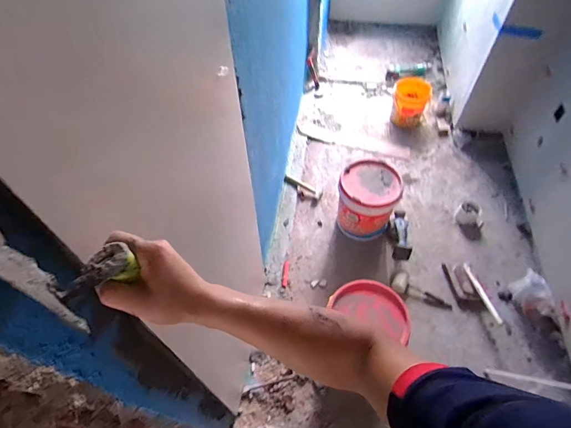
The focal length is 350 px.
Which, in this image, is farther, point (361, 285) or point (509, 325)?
point (509, 325)

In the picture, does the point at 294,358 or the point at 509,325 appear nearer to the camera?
the point at 294,358

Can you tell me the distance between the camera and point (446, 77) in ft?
8.148

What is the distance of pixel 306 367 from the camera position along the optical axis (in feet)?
1.403

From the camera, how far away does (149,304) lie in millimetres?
353

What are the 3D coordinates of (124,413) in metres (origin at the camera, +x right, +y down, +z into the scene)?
(-0.257, 0.319, 0.562)

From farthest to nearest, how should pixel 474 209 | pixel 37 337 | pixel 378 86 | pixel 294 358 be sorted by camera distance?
pixel 378 86
pixel 474 209
pixel 294 358
pixel 37 337

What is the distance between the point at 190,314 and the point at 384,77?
2.612 m

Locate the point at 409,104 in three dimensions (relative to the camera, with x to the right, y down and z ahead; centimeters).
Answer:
(80.3, -70.6, 227.0)

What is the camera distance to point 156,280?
35.7 centimetres

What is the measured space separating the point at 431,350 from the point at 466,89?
1.523 metres

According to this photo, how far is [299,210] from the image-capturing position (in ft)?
6.546

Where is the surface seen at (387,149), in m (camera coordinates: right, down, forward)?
(0.654, -0.410, 2.251)

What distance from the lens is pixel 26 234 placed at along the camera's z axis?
1.007ft

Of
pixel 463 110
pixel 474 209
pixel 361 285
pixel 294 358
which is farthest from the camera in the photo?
pixel 463 110

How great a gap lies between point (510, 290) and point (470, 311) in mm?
244

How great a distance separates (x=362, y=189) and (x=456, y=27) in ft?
4.737

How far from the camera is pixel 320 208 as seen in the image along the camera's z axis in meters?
2.014

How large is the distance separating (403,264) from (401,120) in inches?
40.42

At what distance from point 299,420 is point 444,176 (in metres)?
1.588

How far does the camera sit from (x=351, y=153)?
2.254 metres

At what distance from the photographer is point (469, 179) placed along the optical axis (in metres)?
2.132
